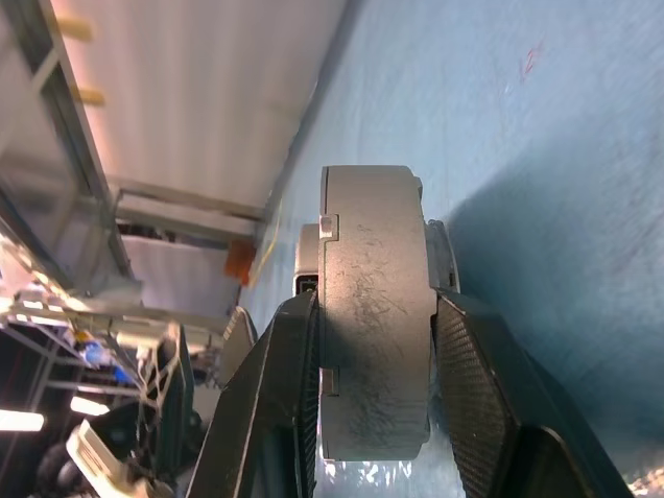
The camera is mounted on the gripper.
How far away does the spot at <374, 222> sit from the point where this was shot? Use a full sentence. The distance from the camera to the spot at <374, 222> is 3.9 in.
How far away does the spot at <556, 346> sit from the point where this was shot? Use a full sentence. The distance from the camera to the spot at <556, 346> is 4.3 in.
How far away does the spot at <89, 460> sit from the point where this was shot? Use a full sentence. The distance from the camera to the spot at <89, 460> is 8.8 in.
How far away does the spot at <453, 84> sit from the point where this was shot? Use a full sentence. The distance from the camera to the spot at <453, 84> is 8.4 in.
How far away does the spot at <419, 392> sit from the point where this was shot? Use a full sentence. The distance from the camera to the spot at <419, 392> is 3.6 in.
